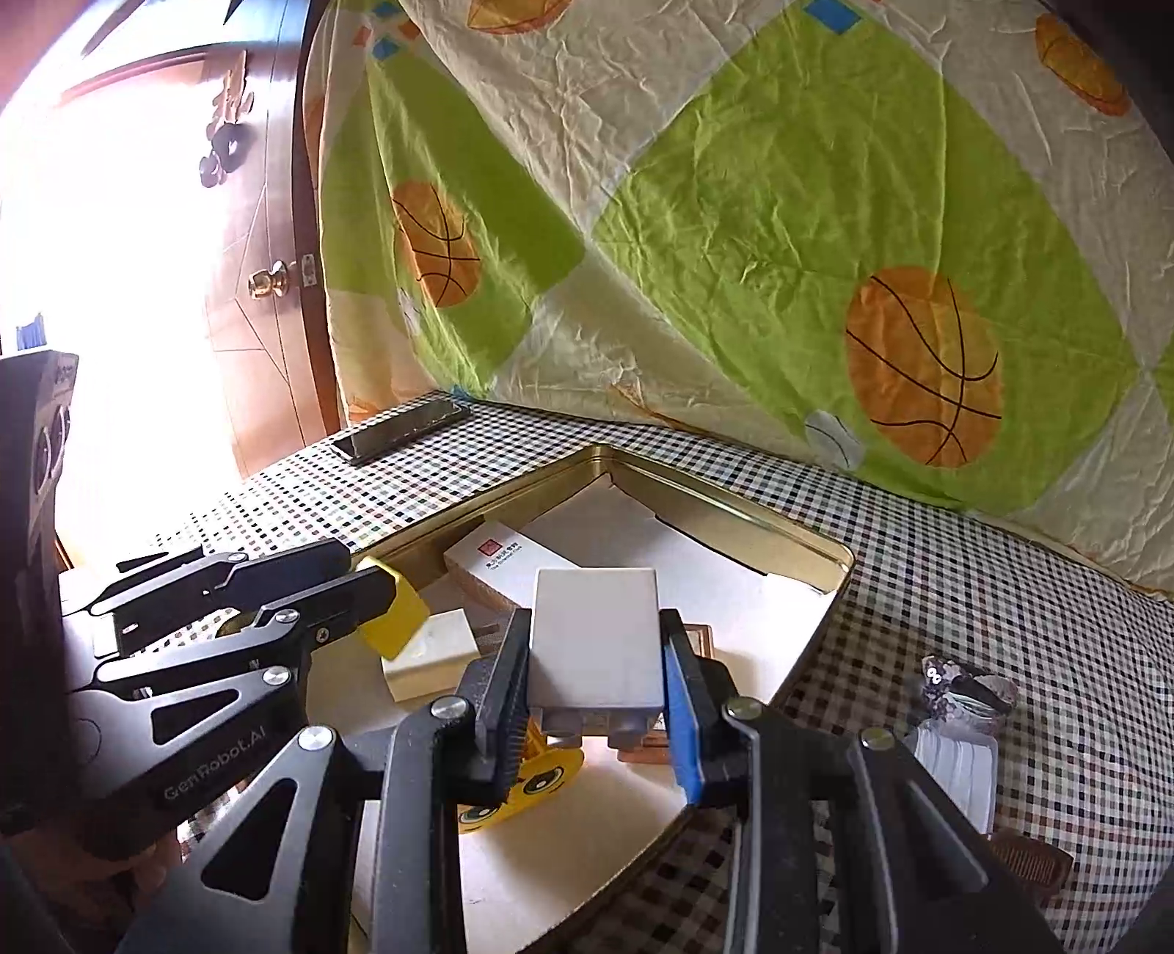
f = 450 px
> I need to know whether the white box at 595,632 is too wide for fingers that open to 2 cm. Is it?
Yes
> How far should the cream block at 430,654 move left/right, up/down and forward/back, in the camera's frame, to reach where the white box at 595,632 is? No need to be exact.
Right 8 cm, up 4 cm, back 9 cm
